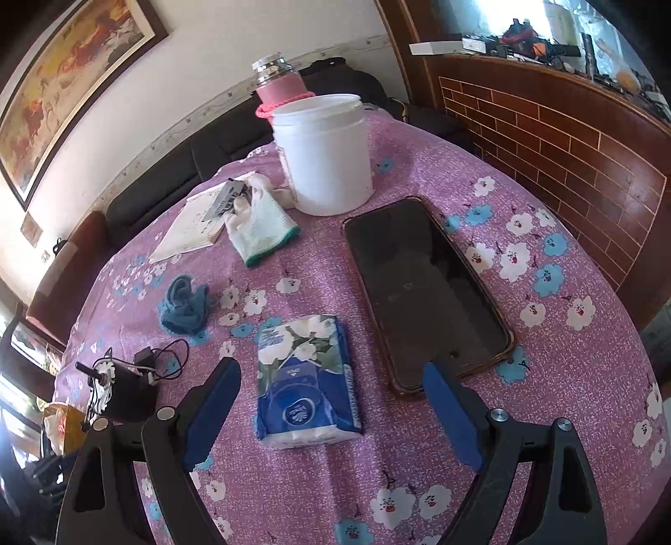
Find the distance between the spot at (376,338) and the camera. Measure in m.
0.155 m.
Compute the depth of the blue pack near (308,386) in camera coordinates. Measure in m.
0.128 m.
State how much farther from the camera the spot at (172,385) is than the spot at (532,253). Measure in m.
0.067 m.
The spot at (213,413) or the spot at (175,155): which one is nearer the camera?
The spot at (213,413).
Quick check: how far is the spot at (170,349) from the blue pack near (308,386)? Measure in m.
0.183 m.
